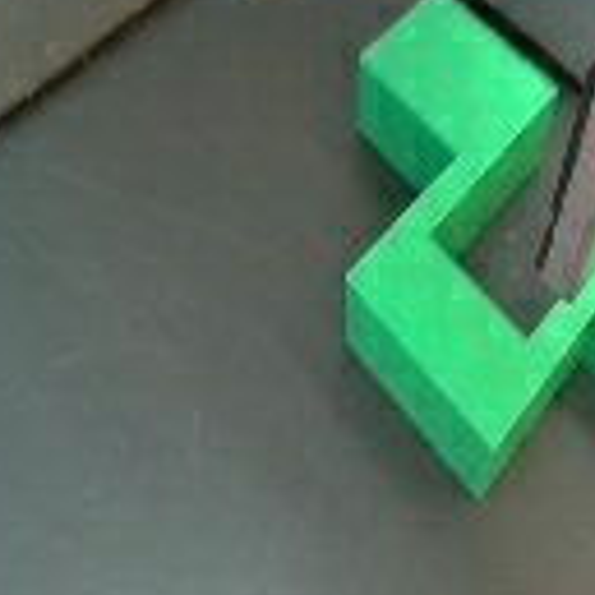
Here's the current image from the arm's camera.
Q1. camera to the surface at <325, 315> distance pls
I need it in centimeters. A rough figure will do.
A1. Around 26 cm

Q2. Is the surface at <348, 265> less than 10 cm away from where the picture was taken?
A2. No

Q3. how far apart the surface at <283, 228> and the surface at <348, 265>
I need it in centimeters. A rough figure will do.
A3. Around 3 cm

